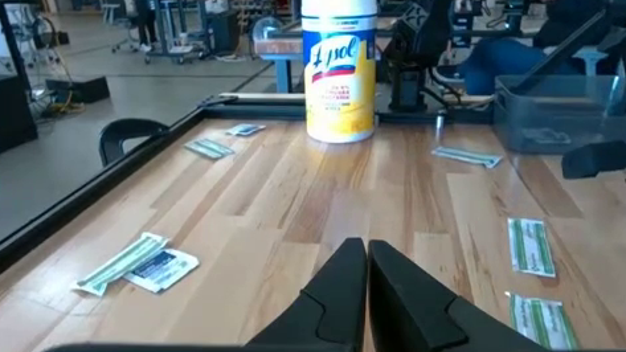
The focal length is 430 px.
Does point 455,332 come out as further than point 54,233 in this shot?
No

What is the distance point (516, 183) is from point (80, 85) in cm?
392.3

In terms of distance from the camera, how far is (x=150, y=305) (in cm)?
34.4

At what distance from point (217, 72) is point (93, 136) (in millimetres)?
1454

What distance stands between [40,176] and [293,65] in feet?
5.804

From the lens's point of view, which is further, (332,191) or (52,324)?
(332,191)

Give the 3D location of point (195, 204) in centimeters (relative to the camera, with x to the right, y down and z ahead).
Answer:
(-13.3, 3.3, 49.1)

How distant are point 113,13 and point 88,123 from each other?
2.137m

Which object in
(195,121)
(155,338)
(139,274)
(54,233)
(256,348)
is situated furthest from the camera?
(195,121)

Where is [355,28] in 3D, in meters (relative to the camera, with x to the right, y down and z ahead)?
(0.058, -0.199, 0.584)

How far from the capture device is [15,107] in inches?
119.67

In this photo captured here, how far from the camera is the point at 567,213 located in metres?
0.434

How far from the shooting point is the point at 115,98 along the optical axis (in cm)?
366.3

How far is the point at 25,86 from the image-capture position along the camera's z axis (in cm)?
319.2

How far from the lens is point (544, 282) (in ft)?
1.115

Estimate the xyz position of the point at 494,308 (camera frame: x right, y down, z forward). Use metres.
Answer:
(0.139, 0.102, 0.317)

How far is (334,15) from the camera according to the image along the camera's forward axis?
1.883 ft

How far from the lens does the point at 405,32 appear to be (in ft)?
2.177

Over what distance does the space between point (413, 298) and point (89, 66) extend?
17.724 feet

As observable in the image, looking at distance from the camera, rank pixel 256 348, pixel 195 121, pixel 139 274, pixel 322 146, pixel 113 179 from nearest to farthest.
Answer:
pixel 256 348
pixel 139 274
pixel 113 179
pixel 322 146
pixel 195 121

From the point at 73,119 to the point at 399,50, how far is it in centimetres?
358.2

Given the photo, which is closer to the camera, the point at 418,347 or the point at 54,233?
the point at 418,347

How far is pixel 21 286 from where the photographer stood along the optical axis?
373 millimetres
